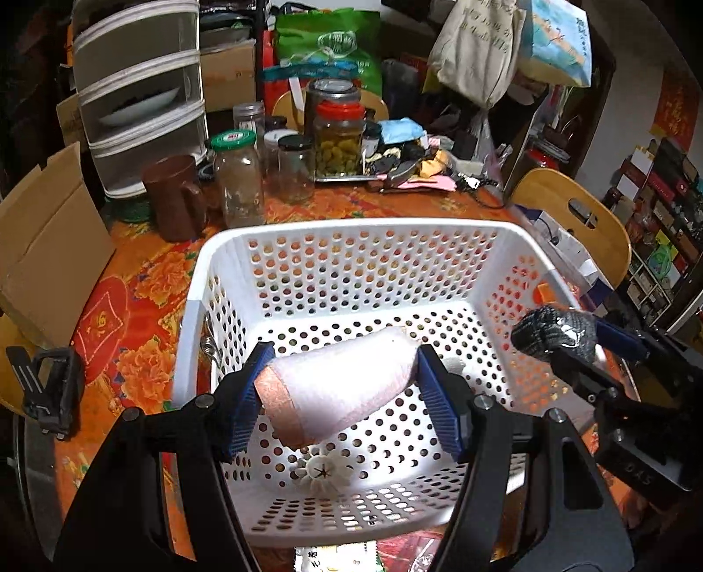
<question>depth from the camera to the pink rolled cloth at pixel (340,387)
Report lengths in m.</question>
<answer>The pink rolled cloth at pixel (340,387) is at a depth of 0.094 metres.</answer>
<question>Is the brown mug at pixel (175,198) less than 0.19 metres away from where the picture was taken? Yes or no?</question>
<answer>no</answer>
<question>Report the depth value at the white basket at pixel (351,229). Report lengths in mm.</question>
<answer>The distance from the camera to the white basket at pixel (351,229) is 234 millimetres.</answer>
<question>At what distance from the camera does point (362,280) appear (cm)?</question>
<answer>The camera sees point (362,280) at a depth of 27.9 centimetres.</answer>
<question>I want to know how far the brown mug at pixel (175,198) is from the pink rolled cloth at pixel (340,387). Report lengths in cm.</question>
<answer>The vector from the brown mug at pixel (175,198) to the pink rolled cloth at pixel (340,387) has a length of 37.7 centimetres.</answer>
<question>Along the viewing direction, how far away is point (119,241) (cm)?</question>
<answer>Looking through the camera, point (119,241) is about 37.4 centimetres away.</answer>
